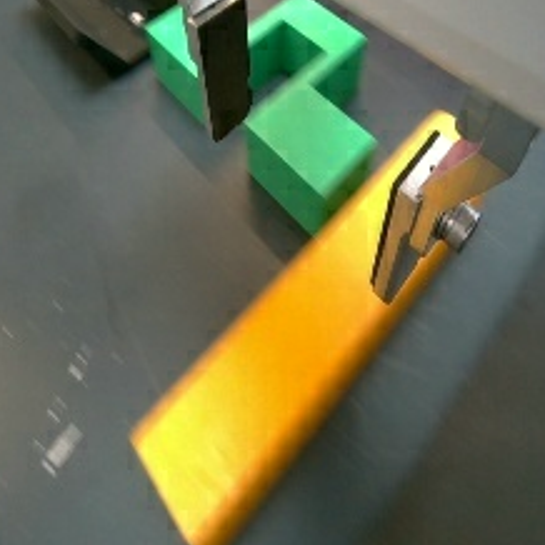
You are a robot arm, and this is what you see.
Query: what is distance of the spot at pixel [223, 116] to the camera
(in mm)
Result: 162 mm
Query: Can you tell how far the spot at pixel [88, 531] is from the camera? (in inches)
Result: 6.5 in
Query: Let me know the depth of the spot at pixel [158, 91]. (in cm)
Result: 28.3 cm
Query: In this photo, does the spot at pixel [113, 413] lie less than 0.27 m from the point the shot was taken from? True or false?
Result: True
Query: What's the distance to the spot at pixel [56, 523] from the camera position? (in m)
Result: 0.165 m
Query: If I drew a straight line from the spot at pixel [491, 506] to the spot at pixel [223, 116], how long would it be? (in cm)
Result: 14.8 cm
